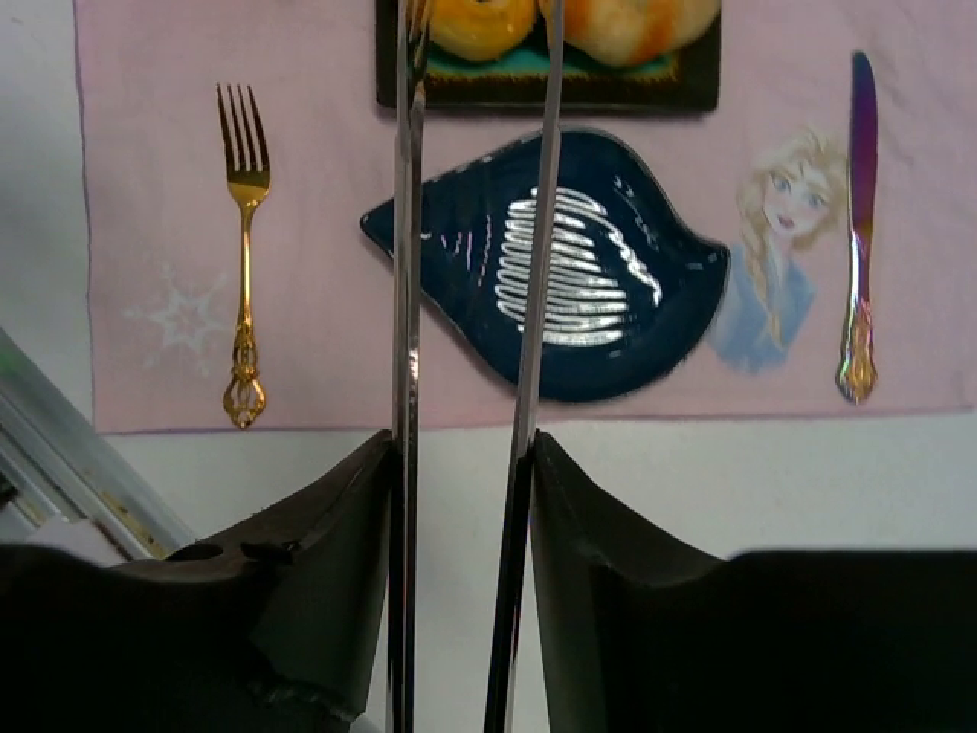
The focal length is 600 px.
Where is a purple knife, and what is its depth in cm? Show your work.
Position in the image: (861, 228)
Endpoints: (856, 52), (856, 402)
Span in the image = 402 − 52 = 350 px
Physical span ≈ 22.7 cm
Distance from the camera = focal length × physical span / span in the image = 600 × 22.7 / 350 = 38.9 cm
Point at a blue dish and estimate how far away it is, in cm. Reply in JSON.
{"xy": [649, 252], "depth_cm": 35.6}
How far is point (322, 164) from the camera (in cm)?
36.7
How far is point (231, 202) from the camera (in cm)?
36.6
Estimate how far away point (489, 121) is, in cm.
36.8
